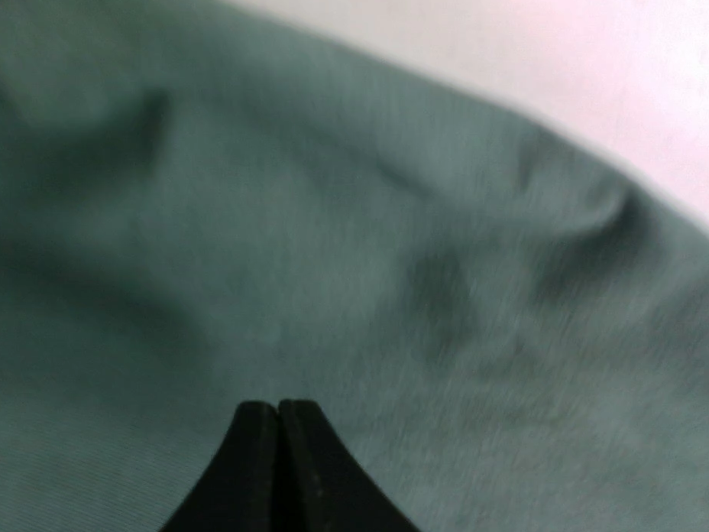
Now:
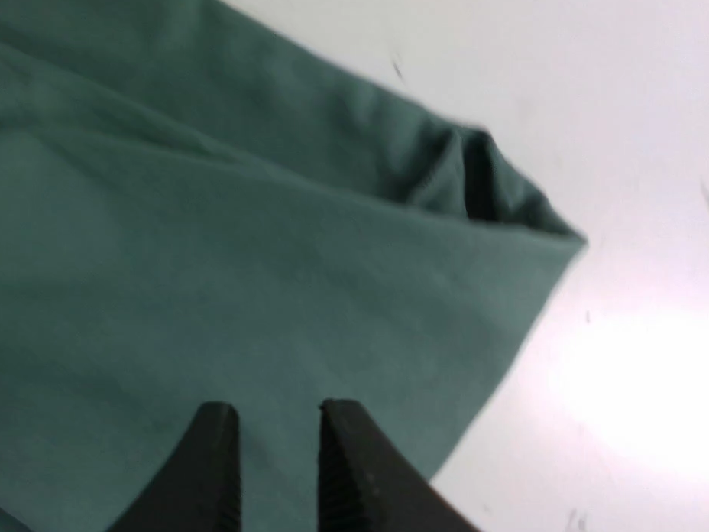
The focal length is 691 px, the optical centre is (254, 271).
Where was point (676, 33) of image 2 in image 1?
out of view
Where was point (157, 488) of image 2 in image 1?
on the gripper
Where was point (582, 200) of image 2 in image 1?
out of view
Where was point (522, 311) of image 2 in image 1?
out of view
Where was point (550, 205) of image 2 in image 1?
out of view
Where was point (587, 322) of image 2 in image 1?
out of view
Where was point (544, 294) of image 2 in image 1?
out of view
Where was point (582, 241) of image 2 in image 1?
out of view
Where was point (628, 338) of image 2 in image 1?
out of view
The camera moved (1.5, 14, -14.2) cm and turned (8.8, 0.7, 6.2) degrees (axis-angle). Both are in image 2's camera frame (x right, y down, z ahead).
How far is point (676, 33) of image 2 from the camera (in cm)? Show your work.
In image 1: out of view, so can't triangulate
Depth ≈ 32.5 cm
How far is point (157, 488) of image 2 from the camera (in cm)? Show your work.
In image 1: it moves with the camera, so can't triangulate
Depth ≈ 8.7 cm
